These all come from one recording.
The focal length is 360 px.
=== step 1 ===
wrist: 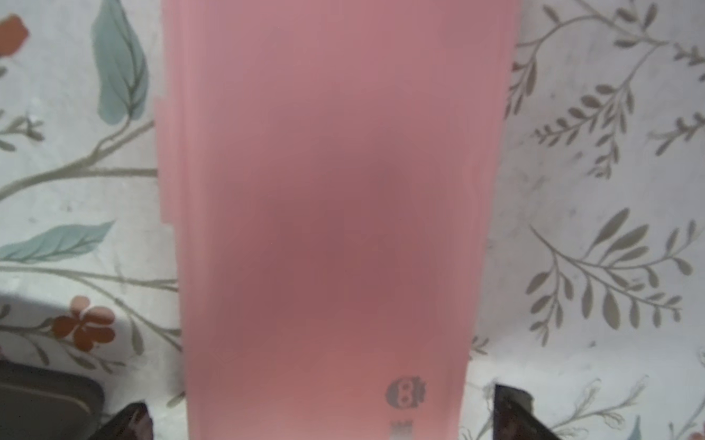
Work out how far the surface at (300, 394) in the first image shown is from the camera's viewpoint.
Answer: 95 millimeters
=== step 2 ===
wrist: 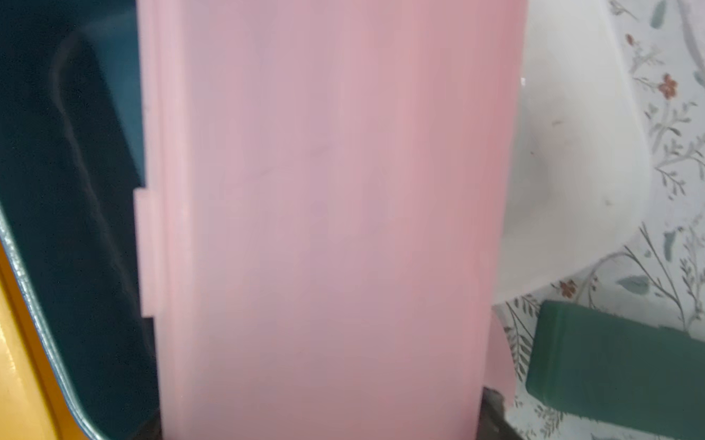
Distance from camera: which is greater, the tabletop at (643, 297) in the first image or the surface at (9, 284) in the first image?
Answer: The tabletop at (643, 297) in the first image
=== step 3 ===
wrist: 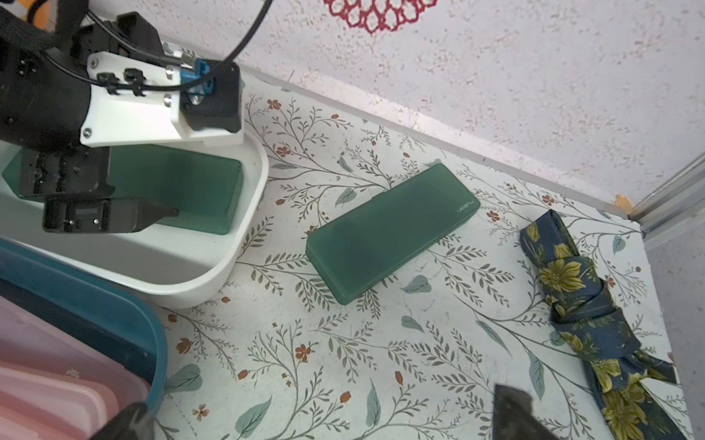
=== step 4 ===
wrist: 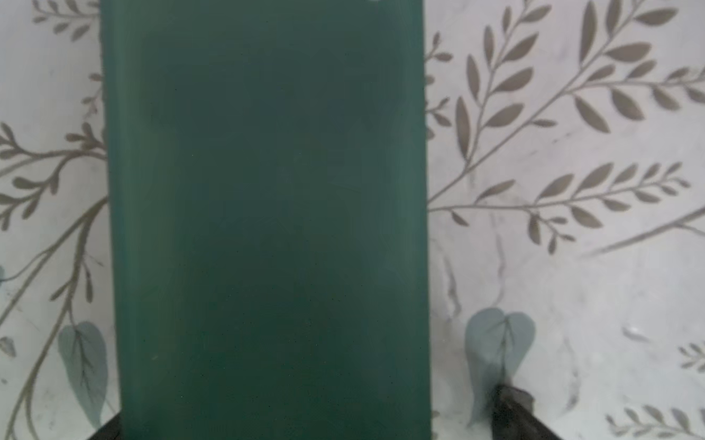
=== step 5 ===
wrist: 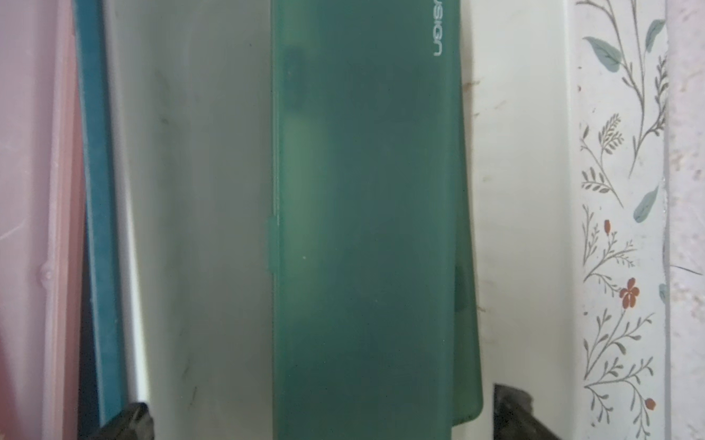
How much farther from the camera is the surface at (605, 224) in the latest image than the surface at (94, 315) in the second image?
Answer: 85 millimeters
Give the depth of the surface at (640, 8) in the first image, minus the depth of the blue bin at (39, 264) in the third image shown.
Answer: -116 millimeters
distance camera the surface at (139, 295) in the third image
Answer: 242 millimeters
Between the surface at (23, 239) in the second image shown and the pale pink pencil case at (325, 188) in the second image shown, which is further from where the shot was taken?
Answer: The surface at (23, 239) in the second image shown
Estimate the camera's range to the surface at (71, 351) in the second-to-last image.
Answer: 99 millimeters
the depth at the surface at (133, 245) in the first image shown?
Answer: 91 millimeters
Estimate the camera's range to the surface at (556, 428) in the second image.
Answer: 278 millimeters
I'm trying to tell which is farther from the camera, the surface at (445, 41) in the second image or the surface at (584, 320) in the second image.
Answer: The surface at (584, 320) in the second image
